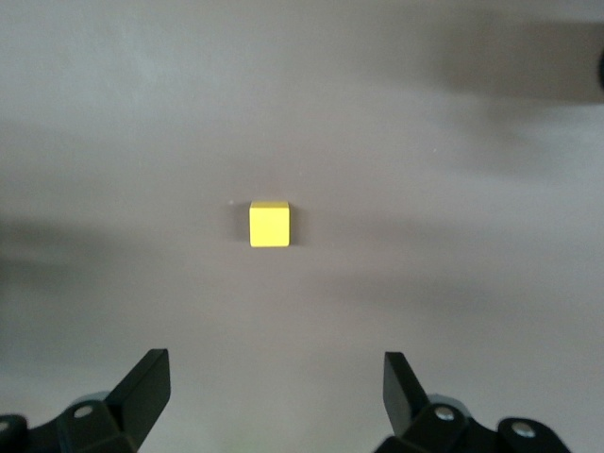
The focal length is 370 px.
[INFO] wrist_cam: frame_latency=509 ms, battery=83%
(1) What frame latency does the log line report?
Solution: The log line reports a frame latency of 509 ms.
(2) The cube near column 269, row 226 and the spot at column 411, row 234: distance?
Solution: About 0.202 metres.
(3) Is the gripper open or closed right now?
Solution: It's open.
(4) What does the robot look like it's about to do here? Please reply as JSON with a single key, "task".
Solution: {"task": "possibly picking up the yellow cube"}
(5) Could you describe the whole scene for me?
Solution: A small yellow cube sits on a plain, smooth grey surface with soft shadows around it. Two black gripper fingers reach in from the bottom left and bottom right corners. Part of a dark object is just visible at the right edge, near the top.
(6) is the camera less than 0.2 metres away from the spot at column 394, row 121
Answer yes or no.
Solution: No.
